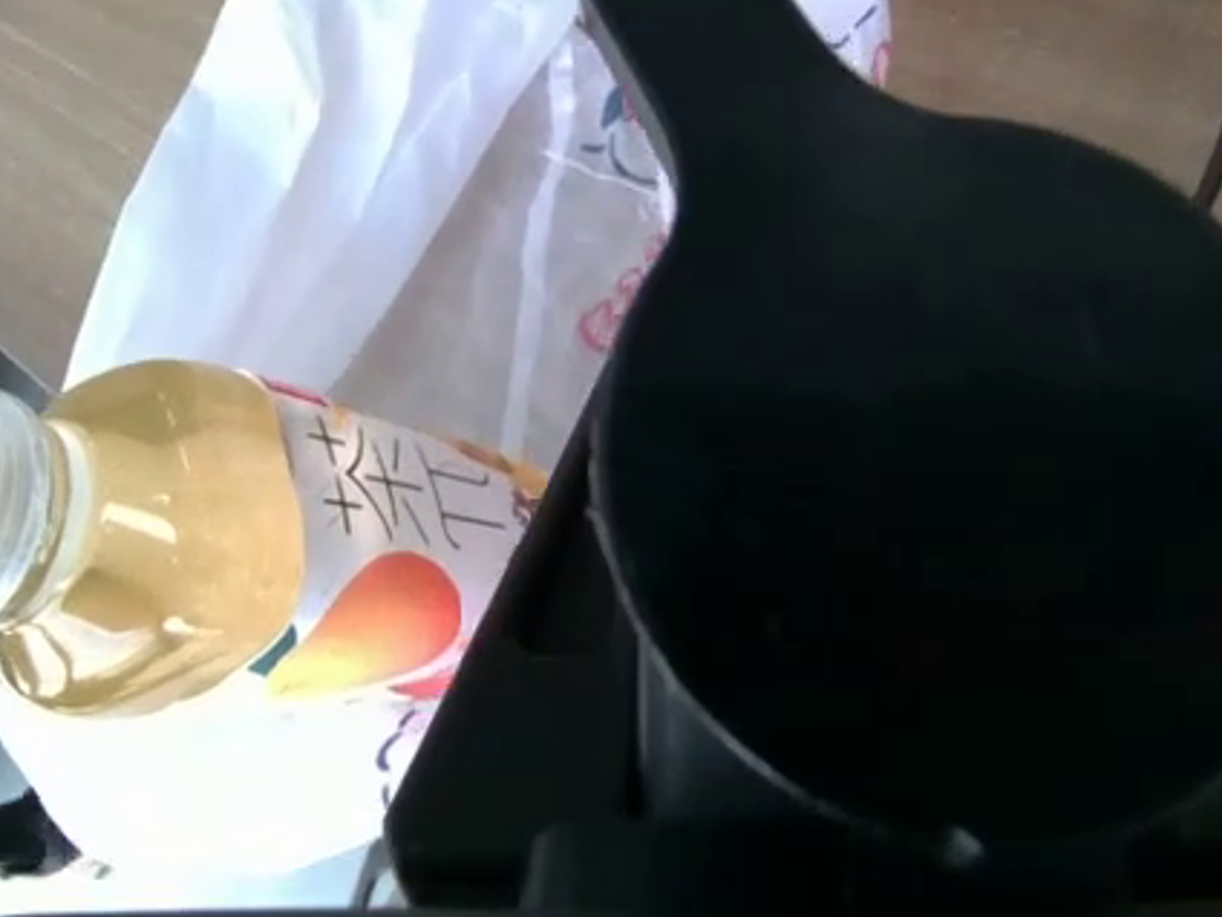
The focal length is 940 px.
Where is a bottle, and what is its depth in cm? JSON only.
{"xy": [191, 534], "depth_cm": 17.2}
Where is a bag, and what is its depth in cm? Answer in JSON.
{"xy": [387, 240], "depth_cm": 33.7}
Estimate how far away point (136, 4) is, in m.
0.468
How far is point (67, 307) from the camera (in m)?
0.422
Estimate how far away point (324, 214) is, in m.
0.327
